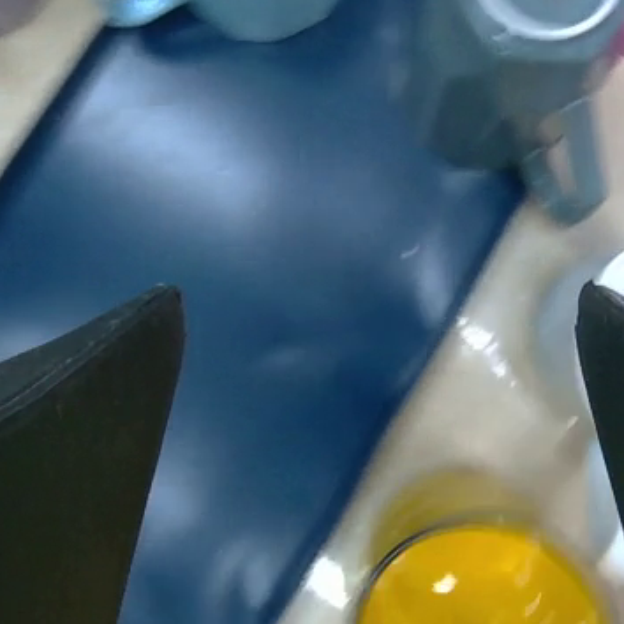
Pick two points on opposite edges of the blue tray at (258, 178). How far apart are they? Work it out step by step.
Actual size ≈ 21.5 cm
Edges: (37, 126), (413, 379)
Size in pixels = sqrt((413 - 37)^2 + (379 - 126)^2) = 453 px
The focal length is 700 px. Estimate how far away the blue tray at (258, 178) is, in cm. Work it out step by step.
Depth = focal length * actual size / size in pixels = 700 * 21.5 / 453 = 33.2 cm
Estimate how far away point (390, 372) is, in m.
0.316
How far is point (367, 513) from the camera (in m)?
0.309
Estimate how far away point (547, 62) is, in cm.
22.3
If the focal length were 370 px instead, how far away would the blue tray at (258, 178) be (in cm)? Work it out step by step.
Depth = focal length * actual size / size in pixels = 370 * 21.5 / 453 = 17.6 cm
